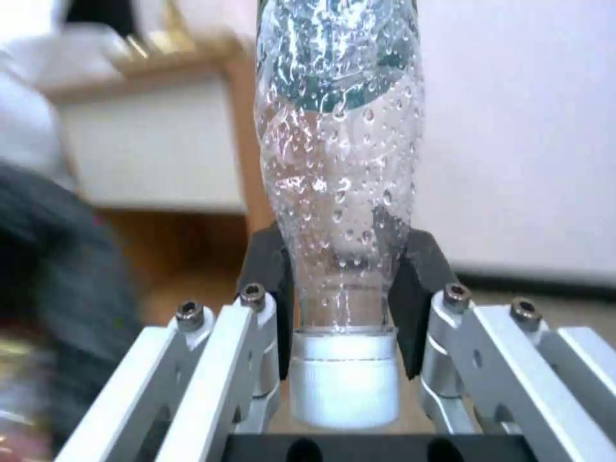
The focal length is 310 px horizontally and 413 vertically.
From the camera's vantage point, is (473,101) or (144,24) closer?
(473,101)

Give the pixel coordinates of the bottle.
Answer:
[339,167]

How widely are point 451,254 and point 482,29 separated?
0.34m

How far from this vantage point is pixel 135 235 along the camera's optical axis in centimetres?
69.2

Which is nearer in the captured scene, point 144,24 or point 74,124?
point 74,124

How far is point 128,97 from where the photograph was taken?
0.48 metres

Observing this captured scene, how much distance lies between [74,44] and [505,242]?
3.195 ft

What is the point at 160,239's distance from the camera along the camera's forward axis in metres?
0.75

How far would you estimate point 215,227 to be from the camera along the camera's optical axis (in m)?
0.91

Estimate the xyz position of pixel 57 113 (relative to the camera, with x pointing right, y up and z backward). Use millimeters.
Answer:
(-445, 158, -549)

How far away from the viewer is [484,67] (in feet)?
1.90

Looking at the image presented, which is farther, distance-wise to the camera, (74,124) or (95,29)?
(95,29)

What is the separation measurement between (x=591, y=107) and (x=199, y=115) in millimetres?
652

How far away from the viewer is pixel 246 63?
42.9 cm

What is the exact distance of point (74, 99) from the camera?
1.709 feet

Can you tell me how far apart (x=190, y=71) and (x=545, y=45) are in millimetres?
587

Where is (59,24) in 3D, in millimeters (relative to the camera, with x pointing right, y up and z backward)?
(-511, 320, -637)

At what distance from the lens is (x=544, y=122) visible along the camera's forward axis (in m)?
0.56
